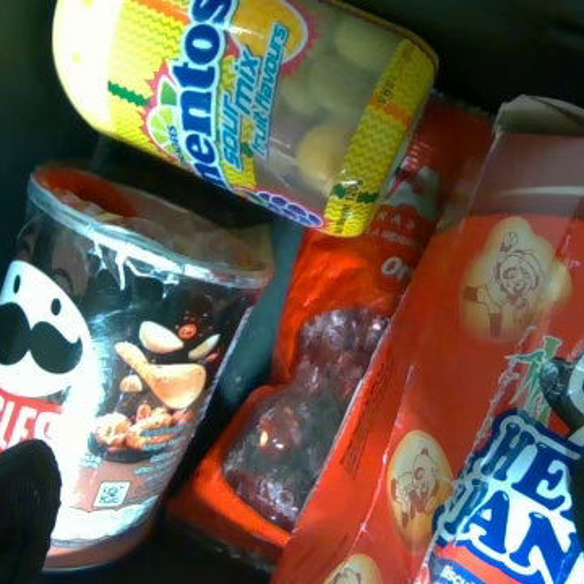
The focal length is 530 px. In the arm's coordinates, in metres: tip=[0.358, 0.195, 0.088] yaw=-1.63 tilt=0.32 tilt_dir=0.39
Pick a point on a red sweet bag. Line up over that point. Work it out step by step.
Red sweet bag: pixel (320, 365)
Spot straight below the gripper: (343, 382)
Offset right in the picture ≈ -0.007 m
Offset up in the picture ≈ 0.004 m
Picture right, in the arm's axes = (cos(yaw), sin(yaw)) = (cos(-1.63), sin(-1.63)) = (-0.059, -0.998)
Picture up, in the arm's axes = (-sin(yaw), cos(yaw)) = (0.998, -0.059)
Move = offset right × picture right + offset up × picture up = -0.007 × (-0.059, -0.998) + 0.004 × (0.998, -0.059) = (0.004, 0.007) m
Goal = tip + move = (0.358, 0.195) + (0.004, 0.007) = (0.362, 0.202) m
Distance to move = √(0.004² + 0.007²) = 0.008 m
Lined up before the move (within 0.02 m)? 0.008 < 0.02, so yes
